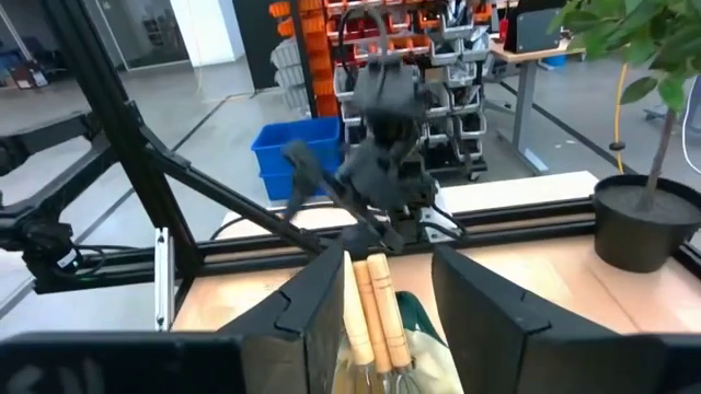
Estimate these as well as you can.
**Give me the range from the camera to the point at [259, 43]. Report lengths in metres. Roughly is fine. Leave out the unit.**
4.3

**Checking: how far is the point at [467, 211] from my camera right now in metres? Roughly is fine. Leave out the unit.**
0.6

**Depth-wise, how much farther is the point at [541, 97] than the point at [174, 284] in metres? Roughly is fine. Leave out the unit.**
2.9

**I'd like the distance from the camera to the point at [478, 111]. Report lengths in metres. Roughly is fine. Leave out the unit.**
2.1

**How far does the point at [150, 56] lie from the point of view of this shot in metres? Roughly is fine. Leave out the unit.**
5.1

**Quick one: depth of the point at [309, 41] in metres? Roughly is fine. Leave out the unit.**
2.3

